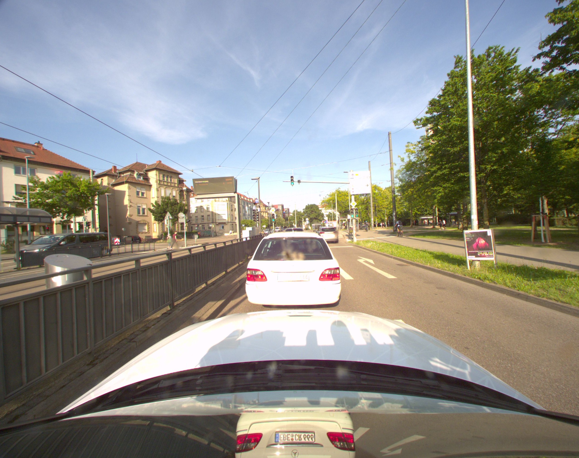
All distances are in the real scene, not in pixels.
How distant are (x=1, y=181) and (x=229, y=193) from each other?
43.3m

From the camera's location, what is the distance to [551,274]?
5.20 m

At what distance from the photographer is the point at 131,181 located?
145 ft

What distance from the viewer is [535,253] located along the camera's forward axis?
7928 mm

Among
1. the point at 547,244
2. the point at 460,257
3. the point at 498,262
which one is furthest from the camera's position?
the point at 547,244

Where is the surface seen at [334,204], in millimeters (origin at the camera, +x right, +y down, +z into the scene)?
(13454, -7579, 70489)

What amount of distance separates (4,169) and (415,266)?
166 feet

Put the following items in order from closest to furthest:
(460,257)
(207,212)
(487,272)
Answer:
(487,272), (460,257), (207,212)

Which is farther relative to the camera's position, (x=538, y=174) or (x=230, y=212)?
(x=230, y=212)

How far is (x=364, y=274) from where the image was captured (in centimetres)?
696

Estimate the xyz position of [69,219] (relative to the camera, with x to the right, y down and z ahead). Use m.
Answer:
(-30.33, -1.08, 29.33)

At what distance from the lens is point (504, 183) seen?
1304 centimetres

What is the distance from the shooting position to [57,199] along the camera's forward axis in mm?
25976

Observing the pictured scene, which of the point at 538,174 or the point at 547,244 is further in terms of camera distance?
the point at 538,174

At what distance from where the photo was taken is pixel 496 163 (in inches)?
518

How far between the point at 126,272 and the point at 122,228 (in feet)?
151

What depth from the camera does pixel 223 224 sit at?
75.9 meters

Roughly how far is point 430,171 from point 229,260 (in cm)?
1450

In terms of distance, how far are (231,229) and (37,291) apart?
241 ft

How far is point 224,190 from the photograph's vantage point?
28.4 feet

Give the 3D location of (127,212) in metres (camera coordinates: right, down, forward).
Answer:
(-33.58, -3.00, 43.80)

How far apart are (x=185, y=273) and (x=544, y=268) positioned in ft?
28.7

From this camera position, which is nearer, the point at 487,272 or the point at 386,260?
the point at 487,272
